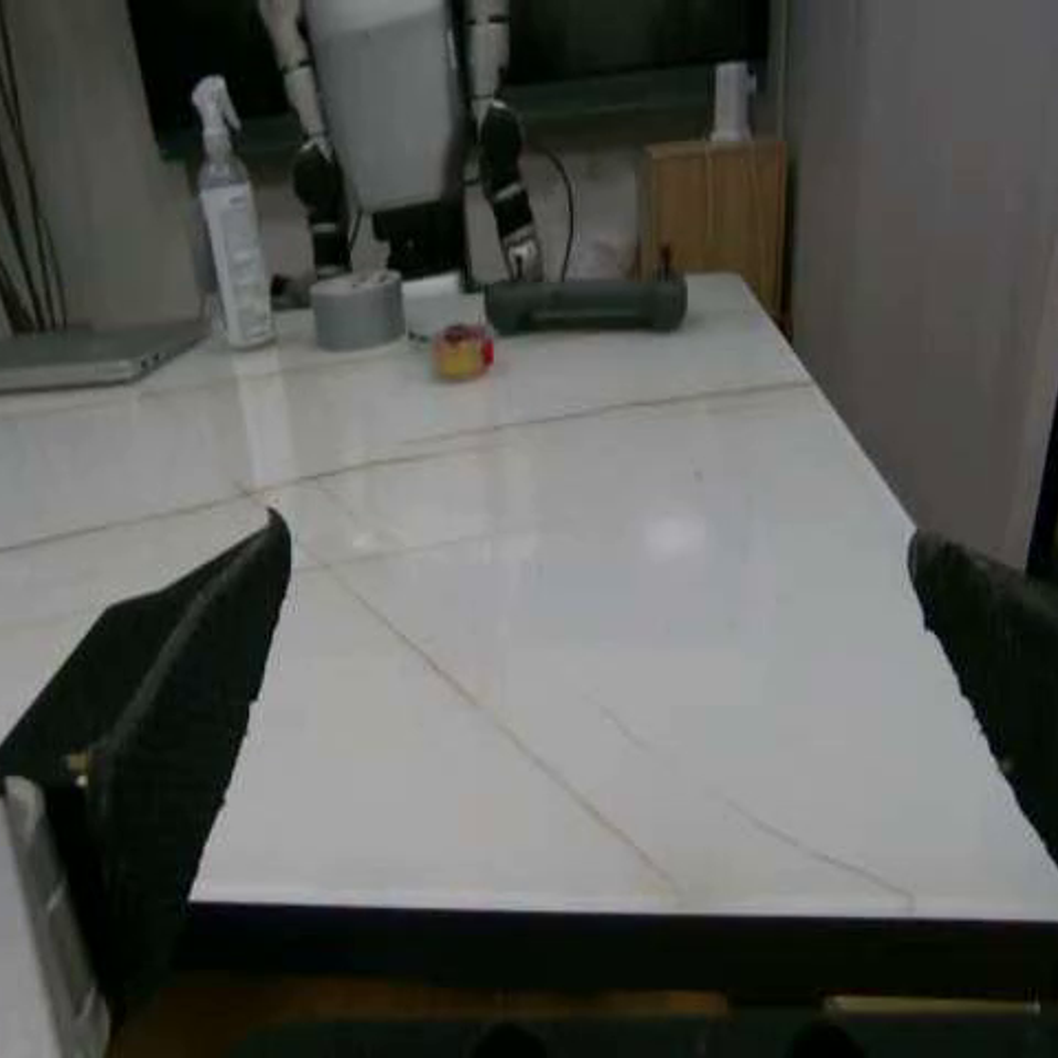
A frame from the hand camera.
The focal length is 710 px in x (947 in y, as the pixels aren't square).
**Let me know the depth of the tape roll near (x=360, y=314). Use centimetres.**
Roughly 79 centimetres from the viewpoint.

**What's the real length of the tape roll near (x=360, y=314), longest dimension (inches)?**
It's about 4 inches long.

